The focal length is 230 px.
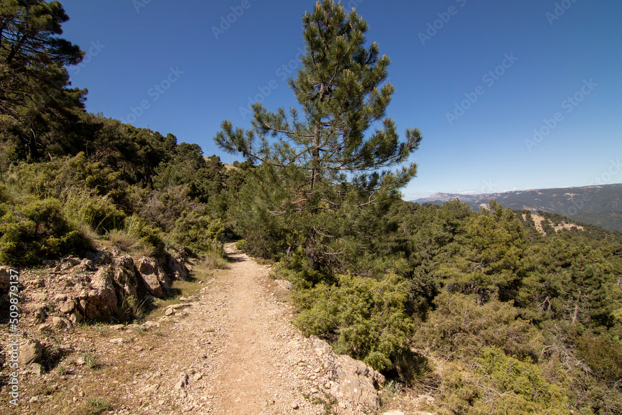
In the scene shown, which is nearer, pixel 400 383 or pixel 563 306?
pixel 400 383

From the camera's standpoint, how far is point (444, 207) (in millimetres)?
25266

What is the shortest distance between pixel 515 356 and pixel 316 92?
9870 mm

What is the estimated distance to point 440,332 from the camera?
7008 millimetres

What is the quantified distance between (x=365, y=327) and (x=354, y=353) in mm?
710

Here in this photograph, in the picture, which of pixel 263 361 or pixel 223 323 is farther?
pixel 223 323

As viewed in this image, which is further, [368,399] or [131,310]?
[131,310]

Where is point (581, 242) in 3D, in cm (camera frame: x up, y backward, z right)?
(-307, -2011, 2344)

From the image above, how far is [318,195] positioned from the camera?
21.9ft

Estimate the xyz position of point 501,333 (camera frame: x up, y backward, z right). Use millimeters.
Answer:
(-3643, -6738, 5510)

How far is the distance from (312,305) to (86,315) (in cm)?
438

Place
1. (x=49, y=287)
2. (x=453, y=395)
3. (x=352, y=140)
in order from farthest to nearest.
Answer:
(x=352, y=140) > (x=453, y=395) > (x=49, y=287)

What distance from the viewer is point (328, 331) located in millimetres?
5309

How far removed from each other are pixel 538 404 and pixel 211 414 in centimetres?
527

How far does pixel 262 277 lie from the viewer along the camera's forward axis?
10039 mm

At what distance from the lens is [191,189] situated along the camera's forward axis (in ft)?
69.2

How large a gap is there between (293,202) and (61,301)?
16.6ft

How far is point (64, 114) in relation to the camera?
12859 millimetres

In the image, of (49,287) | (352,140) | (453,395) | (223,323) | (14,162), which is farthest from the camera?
(14,162)

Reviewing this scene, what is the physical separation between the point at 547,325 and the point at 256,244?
66.0 ft

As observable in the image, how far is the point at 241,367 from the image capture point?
159 inches

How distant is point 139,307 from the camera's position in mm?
4938

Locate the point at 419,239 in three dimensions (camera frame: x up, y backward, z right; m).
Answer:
(-3.46, -24.83, 11.60)
